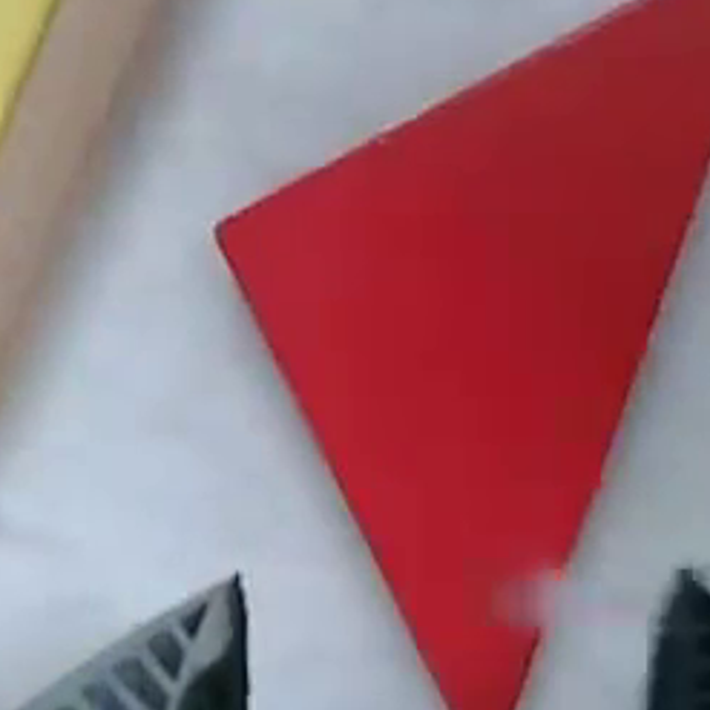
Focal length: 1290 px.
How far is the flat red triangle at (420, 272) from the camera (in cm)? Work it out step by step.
Real size: about 4.9 cm
Opposite edges: (241, 210), (645, 351)
Apparent size = sqrt((645 - 241)^2 + (351 - 210)^2) = 428 px
Depth = focal length * real size / apparent size = 1290 * 4.9 / 428 = 14.8 cm
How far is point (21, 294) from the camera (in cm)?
15.8
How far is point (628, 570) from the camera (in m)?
0.148
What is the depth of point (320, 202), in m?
0.149
